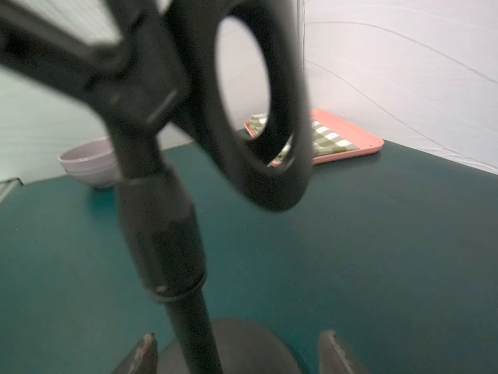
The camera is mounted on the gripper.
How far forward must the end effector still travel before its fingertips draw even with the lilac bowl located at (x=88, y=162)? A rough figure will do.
The lilac bowl located at (x=88, y=162): 34 cm.
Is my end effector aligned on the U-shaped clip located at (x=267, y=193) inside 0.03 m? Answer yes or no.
no
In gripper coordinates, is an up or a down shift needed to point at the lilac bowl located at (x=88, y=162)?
It's down.
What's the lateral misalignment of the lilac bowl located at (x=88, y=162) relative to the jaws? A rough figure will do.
Estimate: 25 cm left.
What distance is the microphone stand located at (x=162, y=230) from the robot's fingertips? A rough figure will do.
I'd put it at 5 cm.
